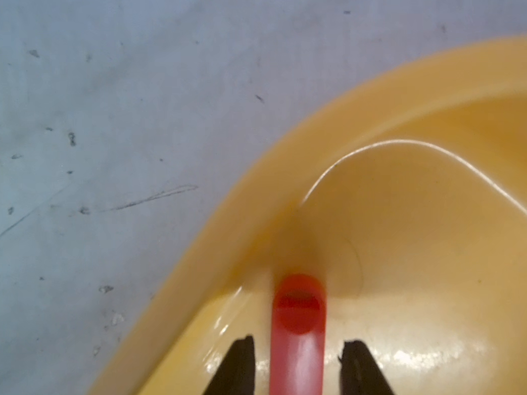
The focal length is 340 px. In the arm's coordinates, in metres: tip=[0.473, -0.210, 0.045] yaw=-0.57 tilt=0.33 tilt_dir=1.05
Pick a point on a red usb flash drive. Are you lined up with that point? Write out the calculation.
Red usb flash drive: pixel (298, 300)
Spot straight below the gripper: (304, 351)
Error right in the picture ~ -0.002 m
Error up in the picture ~ 0.012 m
Picture right, in the arm's axes = (cos(yaw), sin(yaw)) = (cos(-0.57), sin(-0.57)) = (0.842, -0.540)
Picture up, in the arm's axes = (-sin(yaw), cos(yaw)) = (0.540, 0.842)
Move = error right * picture right + error up * picture up = -0.002 * (0.842, -0.540) + 0.012 * (0.540, 0.842) = (0.005, 0.011) m
New position = tip + move = (0.473, -0.210) + (0.005, 0.011) = (0.478, -0.199) m
Length of the move = sqrt(0.005**2 + 0.011**2) = 0.012 m
Lined up (within 0.02 m)? 0.012 < 0.02, so yes
